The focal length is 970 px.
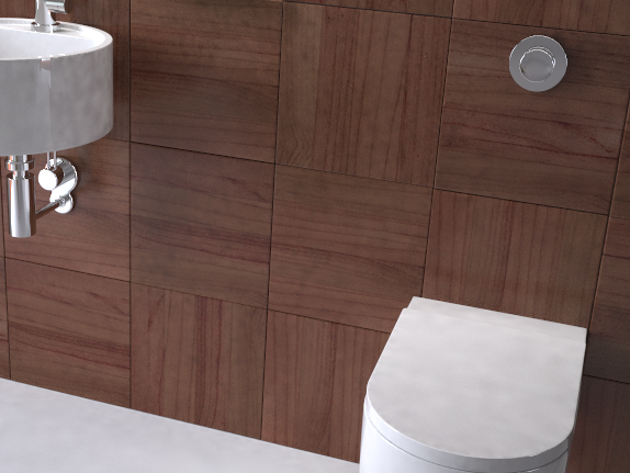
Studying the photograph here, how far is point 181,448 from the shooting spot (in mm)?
2096

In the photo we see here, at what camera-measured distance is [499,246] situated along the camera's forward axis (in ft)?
5.99

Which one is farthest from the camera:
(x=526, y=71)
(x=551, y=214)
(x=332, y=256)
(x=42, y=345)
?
(x=42, y=345)

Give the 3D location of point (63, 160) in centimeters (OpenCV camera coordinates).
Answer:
(-53, -16, 204)

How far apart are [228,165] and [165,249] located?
0.82ft

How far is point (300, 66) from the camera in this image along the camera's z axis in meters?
1.83

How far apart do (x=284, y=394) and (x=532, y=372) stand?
645mm

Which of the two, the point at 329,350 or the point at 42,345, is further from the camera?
the point at 42,345

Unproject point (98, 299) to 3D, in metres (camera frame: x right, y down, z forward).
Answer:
(-0.48, 0.14, 2.15)

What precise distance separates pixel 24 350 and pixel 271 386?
24.0 inches

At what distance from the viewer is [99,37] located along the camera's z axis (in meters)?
1.85

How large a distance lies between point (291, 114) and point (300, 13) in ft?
0.64

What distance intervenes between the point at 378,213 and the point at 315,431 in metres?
0.52

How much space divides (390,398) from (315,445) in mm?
647

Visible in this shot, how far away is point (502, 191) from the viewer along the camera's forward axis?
5.87 feet

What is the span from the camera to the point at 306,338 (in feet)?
6.63

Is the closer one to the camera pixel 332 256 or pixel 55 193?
pixel 332 256

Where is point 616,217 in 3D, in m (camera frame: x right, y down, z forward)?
(0.53, -0.03, 1.74)

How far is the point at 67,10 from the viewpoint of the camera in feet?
6.14

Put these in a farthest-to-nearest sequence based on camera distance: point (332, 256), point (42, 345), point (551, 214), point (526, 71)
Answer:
1. point (42, 345)
2. point (332, 256)
3. point (551, 214)
4. point (526, 71)

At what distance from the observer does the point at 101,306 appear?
7.05 ft

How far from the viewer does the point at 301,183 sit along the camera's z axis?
1.91 meters

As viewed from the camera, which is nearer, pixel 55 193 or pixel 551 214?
pixel 551 214
